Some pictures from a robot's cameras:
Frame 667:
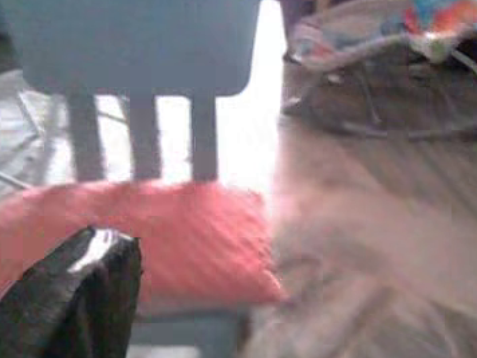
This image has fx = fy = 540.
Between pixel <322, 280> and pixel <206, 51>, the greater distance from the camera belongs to pixel <322, 280>.
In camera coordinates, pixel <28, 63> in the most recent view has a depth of 77.4 centimetres.
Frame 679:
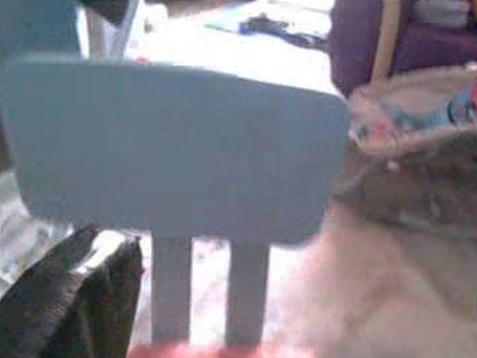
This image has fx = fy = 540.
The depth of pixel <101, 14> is 85.0 centimetres.
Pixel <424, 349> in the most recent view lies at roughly 101.0 centimetres from the camera.
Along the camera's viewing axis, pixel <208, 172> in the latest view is 55.0 centimetres out.
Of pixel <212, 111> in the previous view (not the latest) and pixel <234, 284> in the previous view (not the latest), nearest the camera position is pixel <234, 284> in the previous view (not the latest).
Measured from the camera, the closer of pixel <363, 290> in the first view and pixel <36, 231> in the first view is pixel <36, 231> in the first view.
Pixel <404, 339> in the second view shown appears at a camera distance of 102.8 centimetres.
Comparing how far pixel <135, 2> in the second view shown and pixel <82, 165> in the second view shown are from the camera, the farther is pixel <135, 2> in the second view shown.
